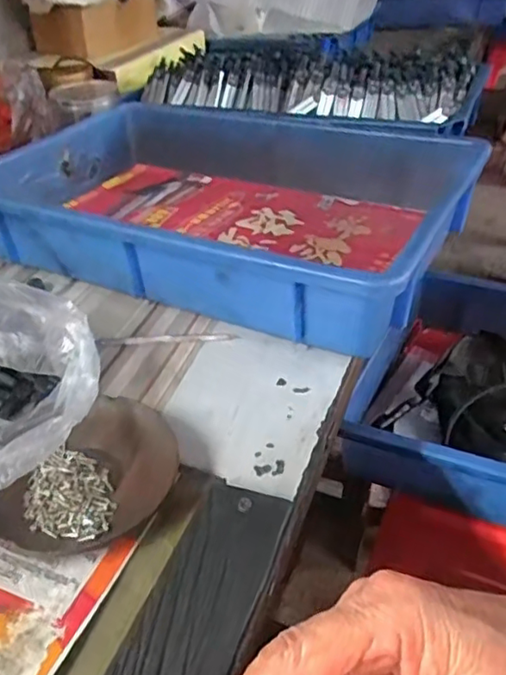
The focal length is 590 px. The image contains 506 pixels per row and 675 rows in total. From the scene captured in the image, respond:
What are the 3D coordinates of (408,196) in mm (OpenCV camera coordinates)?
(162, -148, 643)

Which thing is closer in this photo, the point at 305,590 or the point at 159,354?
the point at 159,354

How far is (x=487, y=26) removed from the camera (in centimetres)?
164.5

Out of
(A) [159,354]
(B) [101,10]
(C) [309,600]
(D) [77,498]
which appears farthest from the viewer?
(C) [309,600]

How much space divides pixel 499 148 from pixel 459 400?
114.8 centimetres

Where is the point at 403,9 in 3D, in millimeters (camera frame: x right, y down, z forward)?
(334, -728, 1386)

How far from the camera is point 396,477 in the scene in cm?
52.5

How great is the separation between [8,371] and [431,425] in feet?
1.36

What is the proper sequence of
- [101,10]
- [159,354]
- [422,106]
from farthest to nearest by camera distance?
[101,10]
[422,106]
[159,354]

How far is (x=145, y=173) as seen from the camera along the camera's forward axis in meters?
0.76

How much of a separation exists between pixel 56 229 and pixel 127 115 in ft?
0.94

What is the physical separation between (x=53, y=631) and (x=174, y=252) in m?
0.28

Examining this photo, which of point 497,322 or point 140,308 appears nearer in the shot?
point 140,308

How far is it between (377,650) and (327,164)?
0.55m

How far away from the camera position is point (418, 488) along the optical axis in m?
0.52

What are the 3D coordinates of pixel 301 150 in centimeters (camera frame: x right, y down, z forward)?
(5.1, -20.0, 65.4)

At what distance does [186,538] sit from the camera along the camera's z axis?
0.987 feet

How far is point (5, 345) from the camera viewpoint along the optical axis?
39.9cm

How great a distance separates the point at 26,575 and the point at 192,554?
0.288 ft

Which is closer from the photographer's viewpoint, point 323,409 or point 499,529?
point 323,409

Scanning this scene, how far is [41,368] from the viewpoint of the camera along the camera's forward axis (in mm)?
402

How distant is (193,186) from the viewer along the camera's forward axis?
717 millimetres

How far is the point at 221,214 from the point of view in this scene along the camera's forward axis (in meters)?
0.65
